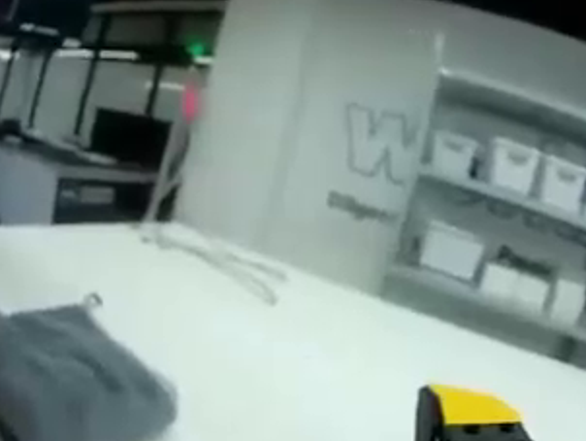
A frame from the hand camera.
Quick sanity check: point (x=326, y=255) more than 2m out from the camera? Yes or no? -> yes
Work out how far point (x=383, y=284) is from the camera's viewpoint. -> 2.84m
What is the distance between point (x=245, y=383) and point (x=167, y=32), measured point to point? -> 4.21m
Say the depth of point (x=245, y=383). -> 0.53m
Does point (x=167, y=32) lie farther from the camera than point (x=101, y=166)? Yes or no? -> yes
